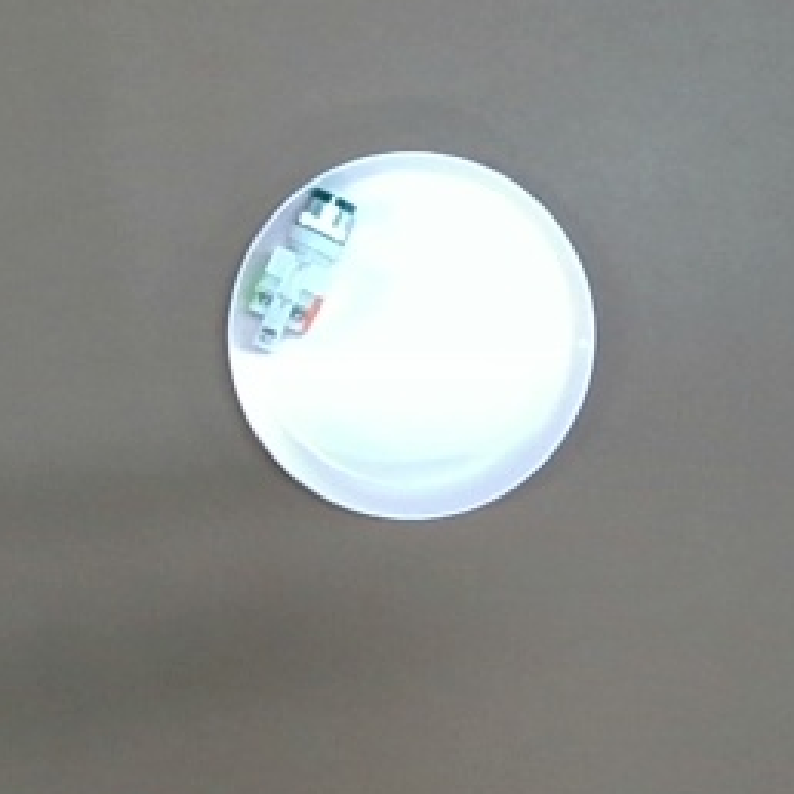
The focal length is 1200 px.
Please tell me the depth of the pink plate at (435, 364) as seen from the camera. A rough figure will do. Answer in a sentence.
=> The pink plate at (435, 364) appears at a camera distance of 61 cm.
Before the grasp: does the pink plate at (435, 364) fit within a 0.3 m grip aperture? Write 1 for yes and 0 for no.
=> 1
